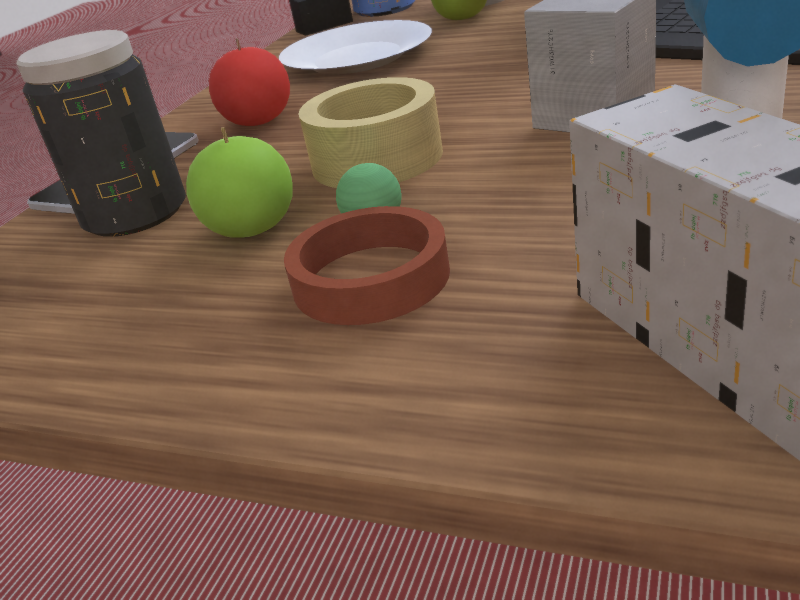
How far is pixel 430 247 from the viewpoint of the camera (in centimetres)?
44.1

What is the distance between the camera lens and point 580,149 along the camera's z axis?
0.369 m

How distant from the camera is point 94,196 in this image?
55.7 centimetres

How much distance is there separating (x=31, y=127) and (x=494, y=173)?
136.31 inches

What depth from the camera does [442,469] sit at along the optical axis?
0.331 metres

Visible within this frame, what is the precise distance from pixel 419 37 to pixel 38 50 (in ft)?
1.400

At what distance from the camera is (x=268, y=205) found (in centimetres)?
51.4

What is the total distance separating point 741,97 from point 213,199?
0.314 metres

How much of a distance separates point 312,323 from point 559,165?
0.750 feet

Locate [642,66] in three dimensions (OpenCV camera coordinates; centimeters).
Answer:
(18.1, -17.4, 59.2)

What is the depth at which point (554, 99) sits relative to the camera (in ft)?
1.966

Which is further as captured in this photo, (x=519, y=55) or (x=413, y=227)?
(x=519, y=55)

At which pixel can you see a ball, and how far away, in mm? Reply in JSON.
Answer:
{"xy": [367, 188], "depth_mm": 496}

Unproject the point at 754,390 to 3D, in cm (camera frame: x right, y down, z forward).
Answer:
(14.0, 3.6, 31.3)

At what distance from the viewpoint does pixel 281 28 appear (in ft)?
14.256

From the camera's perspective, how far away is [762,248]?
0.925 ft

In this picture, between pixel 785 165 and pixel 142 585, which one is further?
pixel 142 585

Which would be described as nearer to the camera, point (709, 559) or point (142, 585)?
point (709, 559)
